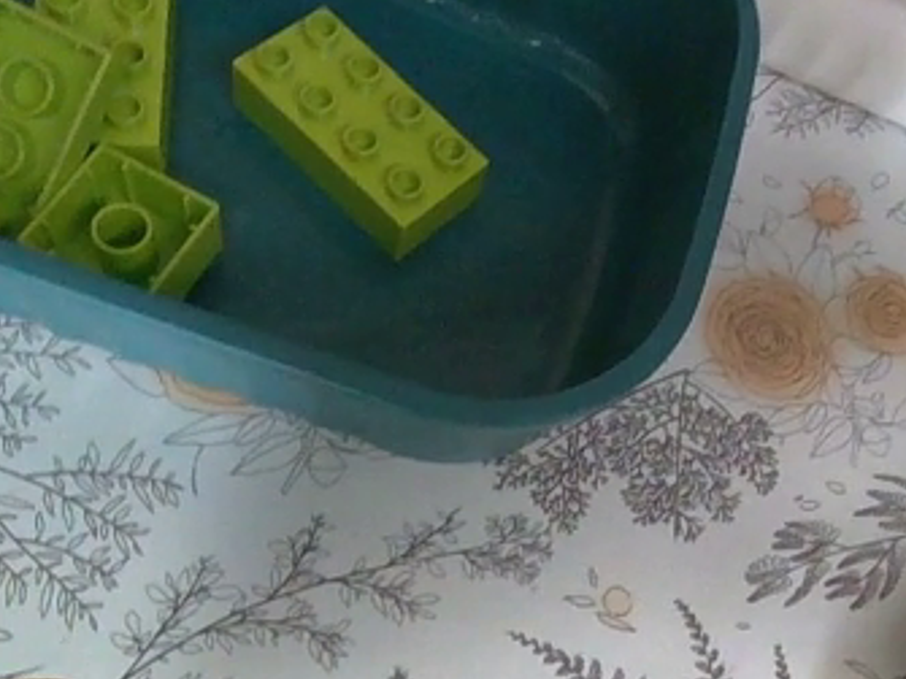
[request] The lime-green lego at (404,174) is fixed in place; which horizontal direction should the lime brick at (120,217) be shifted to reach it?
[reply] right
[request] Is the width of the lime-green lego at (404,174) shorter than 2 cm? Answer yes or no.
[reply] no
